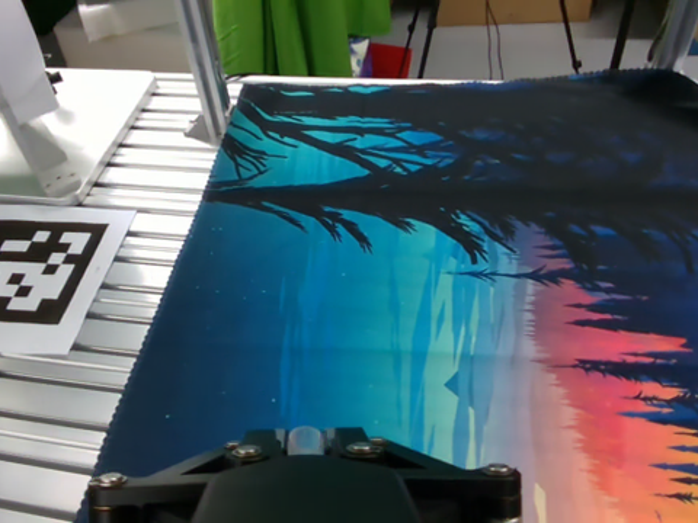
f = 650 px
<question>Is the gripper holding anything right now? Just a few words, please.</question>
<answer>No, nothing visible</answer>
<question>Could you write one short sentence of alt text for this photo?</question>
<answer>A robot gripper faces a colourful cloth printed with a forest scene, spread over a slatted metal table.</answer>
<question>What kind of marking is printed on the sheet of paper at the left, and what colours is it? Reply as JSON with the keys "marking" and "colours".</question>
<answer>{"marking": "square grid-like marker pattern", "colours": ["black", "white"]}</answer>
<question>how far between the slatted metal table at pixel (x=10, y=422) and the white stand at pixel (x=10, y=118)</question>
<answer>approximately 367 millimetres</answer>
